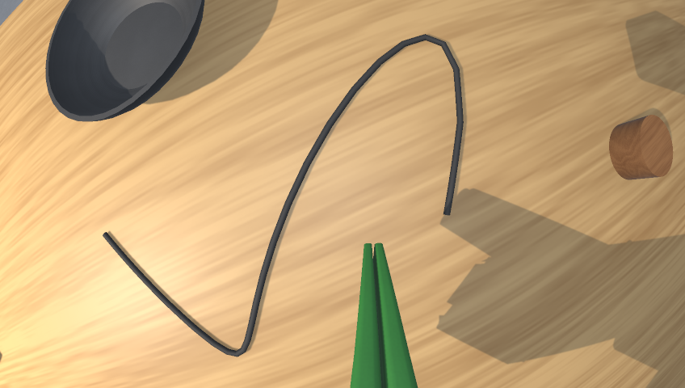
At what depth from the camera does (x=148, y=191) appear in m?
0.168

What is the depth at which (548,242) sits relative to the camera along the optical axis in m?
0.163

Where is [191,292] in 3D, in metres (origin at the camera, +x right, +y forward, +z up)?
(-0.084, 0.166, -0.055)

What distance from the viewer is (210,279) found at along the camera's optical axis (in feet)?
0.545

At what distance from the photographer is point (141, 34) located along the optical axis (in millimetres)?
167

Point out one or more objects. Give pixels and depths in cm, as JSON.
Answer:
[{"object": "bowl", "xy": [117, 53], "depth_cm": 16.7}, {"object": "cylinder", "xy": [641, 148], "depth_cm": 13.4}]

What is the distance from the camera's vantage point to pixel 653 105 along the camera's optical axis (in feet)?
0.536

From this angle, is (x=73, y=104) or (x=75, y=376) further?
(x=75, y=376)

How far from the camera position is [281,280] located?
0.165m

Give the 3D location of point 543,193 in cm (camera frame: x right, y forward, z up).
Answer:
(11.3, 16.4, 0.0)

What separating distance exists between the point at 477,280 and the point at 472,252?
0.052 ft

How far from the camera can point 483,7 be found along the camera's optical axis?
0.167 metres

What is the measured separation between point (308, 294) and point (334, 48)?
0.430 ft

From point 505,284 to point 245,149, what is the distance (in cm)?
15.9

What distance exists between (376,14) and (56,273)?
273 mm

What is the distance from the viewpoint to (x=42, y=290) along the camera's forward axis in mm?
168
